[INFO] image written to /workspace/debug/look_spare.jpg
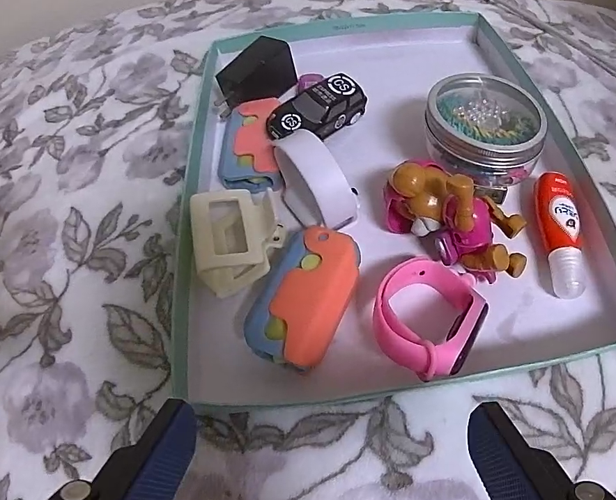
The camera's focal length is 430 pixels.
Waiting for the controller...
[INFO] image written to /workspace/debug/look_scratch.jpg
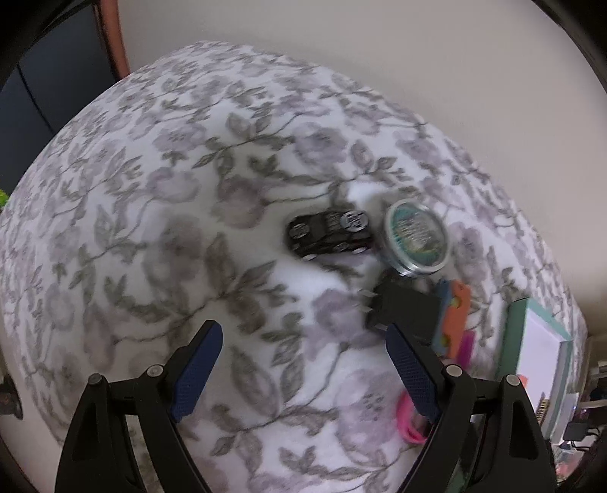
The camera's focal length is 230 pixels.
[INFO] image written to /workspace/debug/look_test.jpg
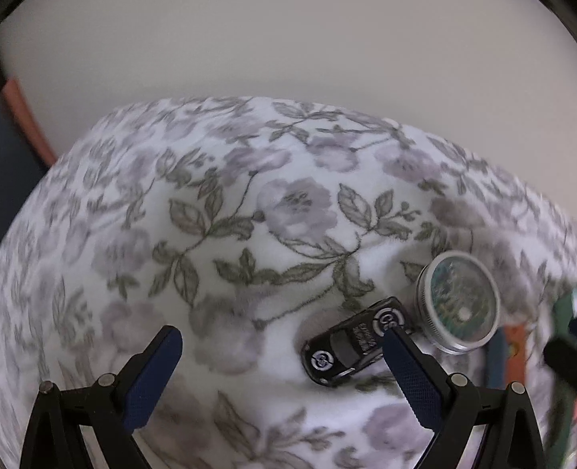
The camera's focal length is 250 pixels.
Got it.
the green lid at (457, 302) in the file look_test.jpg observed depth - 13 centimetres
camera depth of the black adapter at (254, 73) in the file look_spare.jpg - 28 centimetres
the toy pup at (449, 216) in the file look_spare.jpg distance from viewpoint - 19 centimetres
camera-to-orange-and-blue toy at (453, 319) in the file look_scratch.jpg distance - 17 centimetres
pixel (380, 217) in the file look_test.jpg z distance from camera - 20 centimetres
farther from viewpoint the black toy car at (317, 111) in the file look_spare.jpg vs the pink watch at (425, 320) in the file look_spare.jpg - the black toy car
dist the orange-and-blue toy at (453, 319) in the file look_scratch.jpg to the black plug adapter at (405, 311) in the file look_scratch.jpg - 6 centimetres
